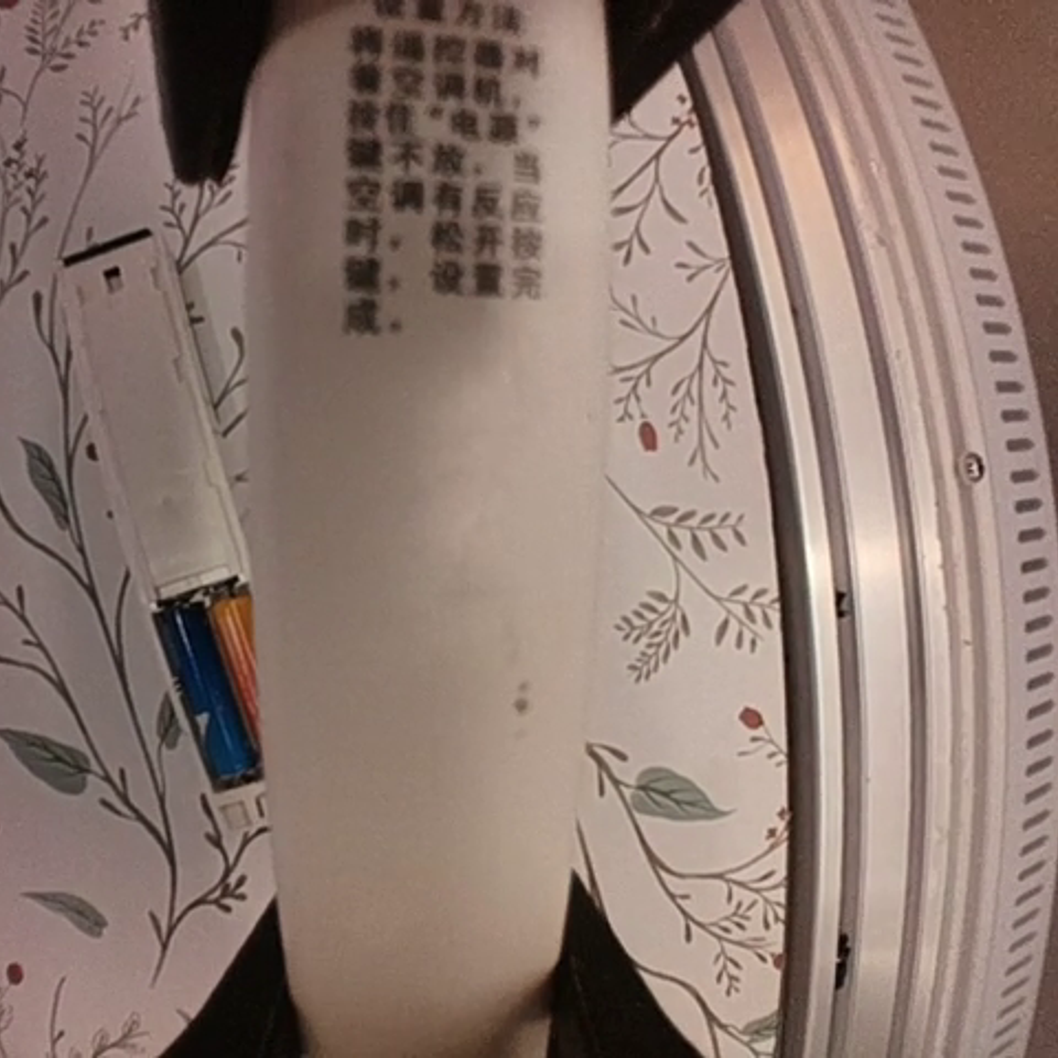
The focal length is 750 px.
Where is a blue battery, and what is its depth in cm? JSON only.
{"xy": [184, 627], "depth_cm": 16.7}
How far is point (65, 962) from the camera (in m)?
0.18
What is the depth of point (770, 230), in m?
0.21
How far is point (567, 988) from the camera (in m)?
0.07
